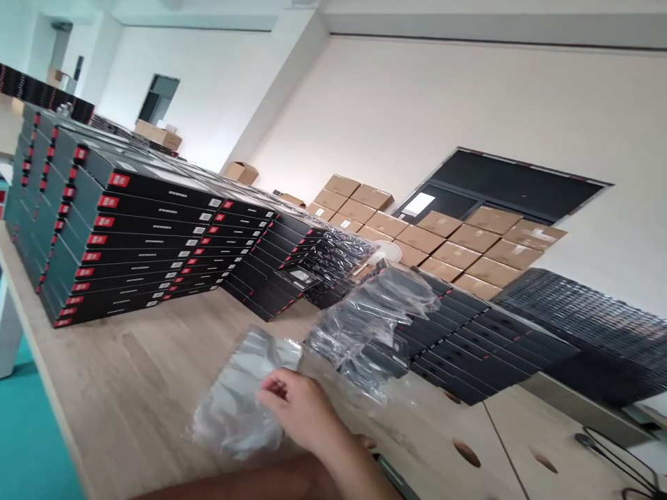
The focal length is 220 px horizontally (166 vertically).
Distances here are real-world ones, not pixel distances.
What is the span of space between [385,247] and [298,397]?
6.360ft

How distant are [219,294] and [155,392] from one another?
313mm

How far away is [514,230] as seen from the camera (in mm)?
2249

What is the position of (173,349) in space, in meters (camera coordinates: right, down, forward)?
(-0.279, 0.236, 0.339)

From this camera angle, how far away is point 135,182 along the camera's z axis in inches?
7.89

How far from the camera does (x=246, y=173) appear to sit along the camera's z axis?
2.948 m

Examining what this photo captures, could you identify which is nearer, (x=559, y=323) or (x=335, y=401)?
(x=335, y=401)

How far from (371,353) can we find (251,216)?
0.451 meters

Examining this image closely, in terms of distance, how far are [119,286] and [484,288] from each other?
8.671 feet

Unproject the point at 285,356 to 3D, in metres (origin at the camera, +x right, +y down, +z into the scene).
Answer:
(-0.106, 0.306, 0.476)

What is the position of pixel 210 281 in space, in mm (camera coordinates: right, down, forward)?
(-308, 107, 502)

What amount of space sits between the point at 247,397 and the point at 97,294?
32.2 centimetres

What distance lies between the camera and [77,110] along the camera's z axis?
4.662 ft

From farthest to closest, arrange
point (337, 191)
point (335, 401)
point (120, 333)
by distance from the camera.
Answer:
1. point (337, 191)
2. point (335, 401)
3. point (120, 333)

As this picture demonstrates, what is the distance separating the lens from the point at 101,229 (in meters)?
0.200

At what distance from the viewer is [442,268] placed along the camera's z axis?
240.8 cm

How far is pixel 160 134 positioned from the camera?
304.0 centimetres

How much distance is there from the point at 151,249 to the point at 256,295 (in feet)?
1.099

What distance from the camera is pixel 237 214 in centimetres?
39.6

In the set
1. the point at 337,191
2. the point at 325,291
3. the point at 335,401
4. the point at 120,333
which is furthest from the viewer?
the point at 337,191

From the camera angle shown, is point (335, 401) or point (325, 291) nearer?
point (335, 401)

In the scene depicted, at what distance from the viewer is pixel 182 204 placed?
266 mm
